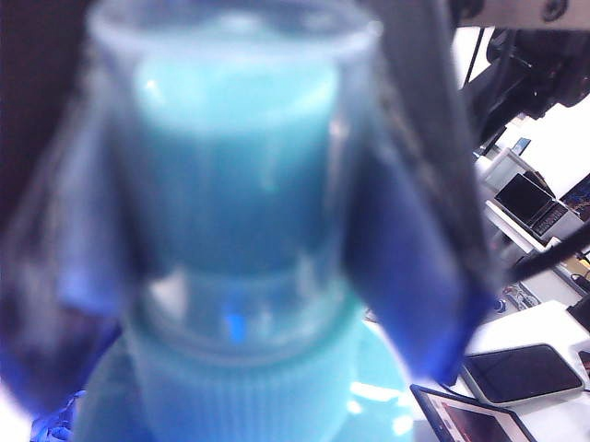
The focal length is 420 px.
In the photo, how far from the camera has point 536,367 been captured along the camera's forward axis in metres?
0.62

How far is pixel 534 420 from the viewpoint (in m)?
0.53

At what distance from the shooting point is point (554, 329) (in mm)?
719

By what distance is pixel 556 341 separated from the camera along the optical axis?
2.269ft

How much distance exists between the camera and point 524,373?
0.59 metres

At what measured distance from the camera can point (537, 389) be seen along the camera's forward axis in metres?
0.58

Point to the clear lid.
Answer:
[241,184]

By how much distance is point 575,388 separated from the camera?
2.020ft
